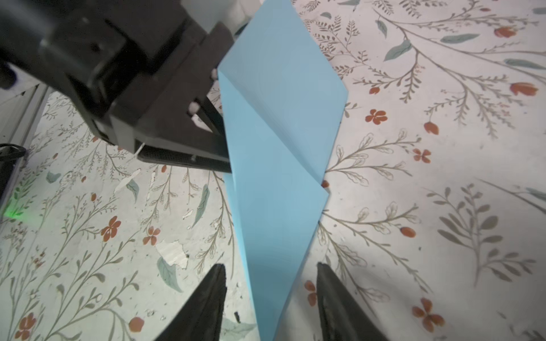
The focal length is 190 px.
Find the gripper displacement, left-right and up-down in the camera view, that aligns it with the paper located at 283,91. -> Move 0.9 centimetres to the right and 7.2 centimetres up.
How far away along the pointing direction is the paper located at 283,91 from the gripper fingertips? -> Estimated 7.2 centimetres.
